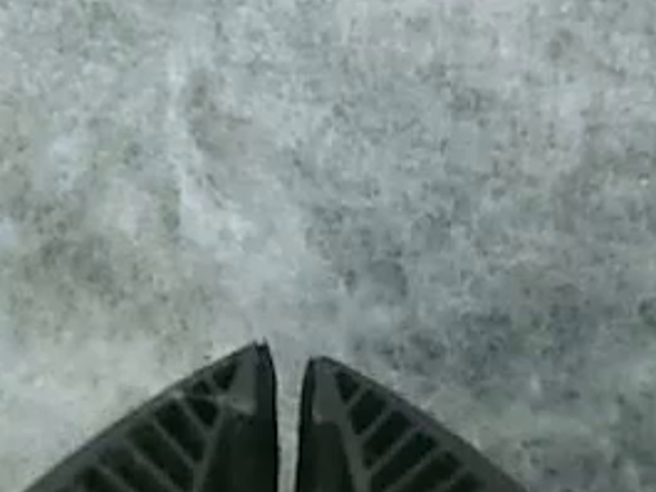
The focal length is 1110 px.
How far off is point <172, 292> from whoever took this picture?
Around 17.2 cm

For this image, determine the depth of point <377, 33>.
Around 16.9 cm

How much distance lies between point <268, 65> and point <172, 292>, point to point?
Around 3.8 cm

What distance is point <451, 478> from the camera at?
Around 10.9 cm

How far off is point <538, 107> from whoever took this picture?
Around 16.6 cm

